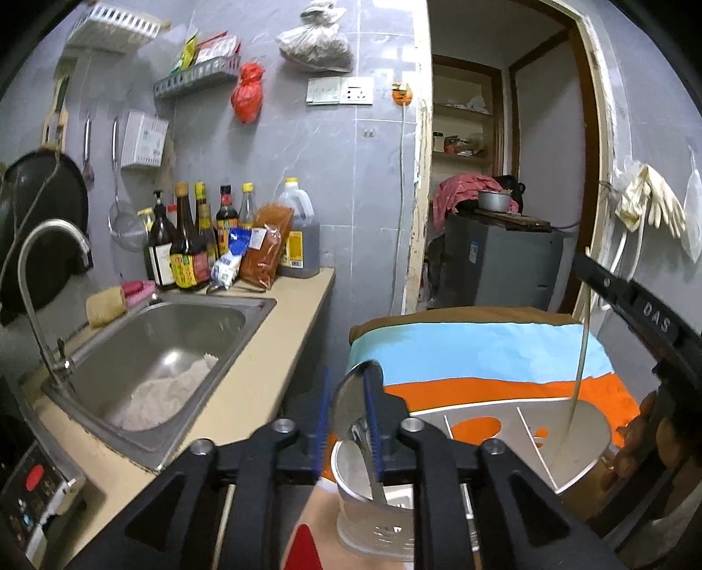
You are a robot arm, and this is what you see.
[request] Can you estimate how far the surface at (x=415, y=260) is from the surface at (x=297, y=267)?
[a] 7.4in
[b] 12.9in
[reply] b
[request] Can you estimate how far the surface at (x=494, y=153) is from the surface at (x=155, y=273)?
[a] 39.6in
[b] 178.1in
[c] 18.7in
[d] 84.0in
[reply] d
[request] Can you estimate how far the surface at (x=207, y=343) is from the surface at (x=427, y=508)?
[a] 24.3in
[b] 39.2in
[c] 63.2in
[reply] a
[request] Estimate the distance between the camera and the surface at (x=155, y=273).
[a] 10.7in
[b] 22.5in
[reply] b
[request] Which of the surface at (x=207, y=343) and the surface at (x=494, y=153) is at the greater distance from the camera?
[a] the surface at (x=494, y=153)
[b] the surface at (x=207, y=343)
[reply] a
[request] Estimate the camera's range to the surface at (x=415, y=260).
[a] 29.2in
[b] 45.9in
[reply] a
